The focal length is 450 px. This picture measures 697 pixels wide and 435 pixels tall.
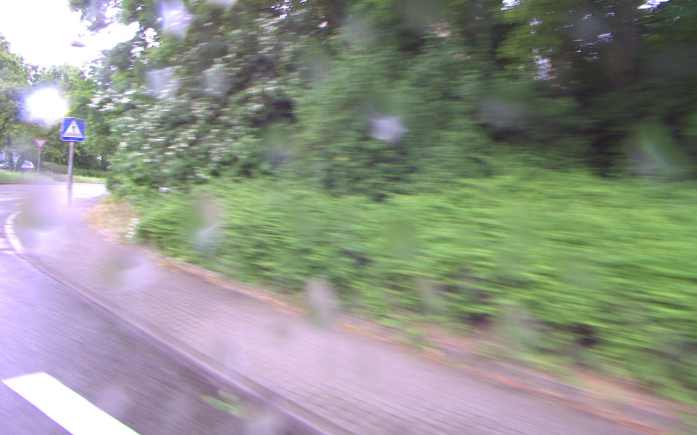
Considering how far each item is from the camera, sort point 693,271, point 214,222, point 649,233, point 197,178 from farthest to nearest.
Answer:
point 197,178
point 214,222
point 649,233
point 693,271

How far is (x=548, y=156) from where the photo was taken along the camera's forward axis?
6377mm

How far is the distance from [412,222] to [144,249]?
5905mm

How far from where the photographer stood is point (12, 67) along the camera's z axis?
45.3m

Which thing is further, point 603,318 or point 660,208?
point 660,208

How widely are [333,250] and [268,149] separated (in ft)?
11.4

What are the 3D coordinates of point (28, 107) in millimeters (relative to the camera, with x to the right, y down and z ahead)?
(-18154, -6010, 25413)

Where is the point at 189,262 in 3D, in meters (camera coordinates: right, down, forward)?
(-2.66, 0.73, 7.52)

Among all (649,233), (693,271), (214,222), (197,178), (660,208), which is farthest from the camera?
(197,178)

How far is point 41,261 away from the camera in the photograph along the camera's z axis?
726cm

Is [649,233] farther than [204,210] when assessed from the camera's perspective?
No

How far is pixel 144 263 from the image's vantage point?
7.78 m

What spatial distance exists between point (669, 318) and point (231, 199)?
547 centimetres

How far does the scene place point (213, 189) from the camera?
7864 millimetres

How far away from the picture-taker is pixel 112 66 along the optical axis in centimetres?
1369

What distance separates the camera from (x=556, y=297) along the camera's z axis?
3.77 metres

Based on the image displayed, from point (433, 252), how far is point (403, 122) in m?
2.30

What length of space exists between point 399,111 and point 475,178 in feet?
4.18

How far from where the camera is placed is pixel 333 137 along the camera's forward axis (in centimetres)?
632

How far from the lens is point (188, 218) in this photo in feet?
24.6

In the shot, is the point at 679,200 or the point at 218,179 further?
the point at 218,179

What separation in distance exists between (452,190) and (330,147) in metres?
1.79

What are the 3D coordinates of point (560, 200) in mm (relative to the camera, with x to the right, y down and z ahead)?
(2478, -187, 5199)
